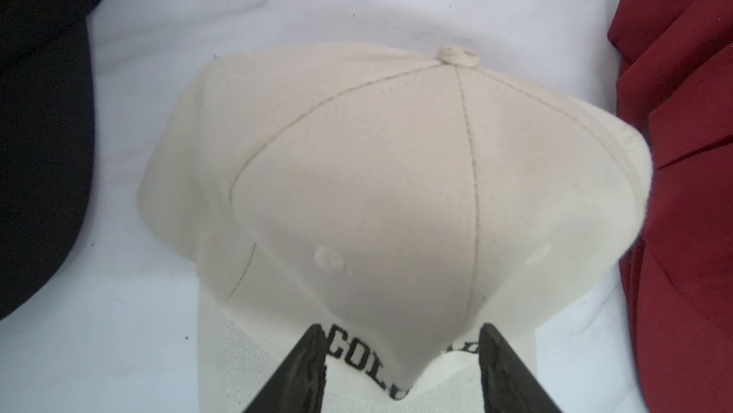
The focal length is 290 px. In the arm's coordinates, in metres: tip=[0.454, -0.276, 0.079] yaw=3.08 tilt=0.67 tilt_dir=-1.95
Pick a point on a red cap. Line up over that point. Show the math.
Red cap: pixel (716, 30)
Going straight down, the gripper lands at: (376, 298)
Error right in the image: about 0.168 m
Error up in the image: about 0.130 m
Image right, in the arm's axes = (cos(yaw), sin(yaw)) = (cos(3.08), sin(3.08)) = (-0.998, 0.062)
Image up, in the arm's axes = (-sin(yaw), cos(yaw)) = (-0.062, -0.998)
Move = error right * image right + error up * image up = 0.168 * (-0.998, 0.062) + 0.130 * (-0.062, -0.998) = (-0.176, -0.119) m
Target = tip + move = (0.454, -0.276) + (-0.176, -0.119) = (0.278, -0.395) m
Length of the move = sqrt((-0.176)^2 + (-0.119)^2) = 0.212 m
Lined up to begin with (within 0.02 m)? 0.212 >= 0.02, so no
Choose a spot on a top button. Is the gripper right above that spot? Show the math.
Top button: pixel (458, 56)
Going straight down, the gripper lands at: (376, 298)
Error right in the image: about 0.013 m
Error up in the image: about 0.085 m
Image right, in the arm's axes = (cos(yaw), sin(yaw)) = (cos(3.08), sin(3.08)) = (-0.998, 0.062)
Image up, in the arm's axes = (-sin(yaw), cos(yaw)) = (-0.062, -0.998)
Move = error right * image right + error up * image up = 0.013 * (-0.998, 0.062) + 0.085 * (-0.062, -0.998) = (-0.018, -0.084) m
Target = tip + move = (0.454, -0.276) + (-0.018, -0.084) = (0.436, -0.360) m
Length of the move = sqrt((-0.018)^2 + (-0.084)^2) = 0.086 m
Lined up (within 0.02 m)? 0.086 >= 0.02, so no
